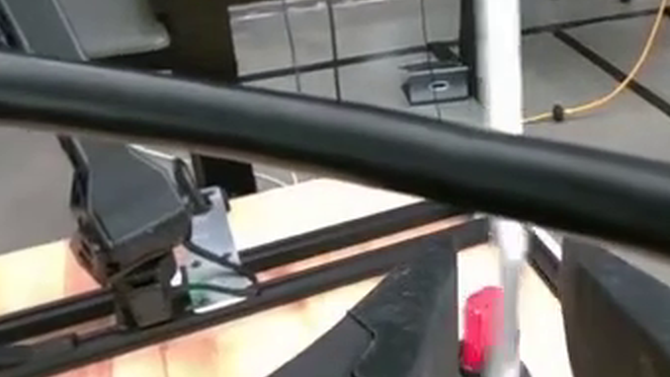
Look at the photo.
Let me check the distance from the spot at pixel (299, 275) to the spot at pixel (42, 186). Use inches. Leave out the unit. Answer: 70.1
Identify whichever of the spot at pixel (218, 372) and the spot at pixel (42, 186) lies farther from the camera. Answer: spot at pixel (42, 186)
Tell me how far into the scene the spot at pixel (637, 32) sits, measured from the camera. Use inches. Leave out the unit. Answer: 115.3
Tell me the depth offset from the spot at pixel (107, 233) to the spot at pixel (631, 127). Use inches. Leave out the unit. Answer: 67.5
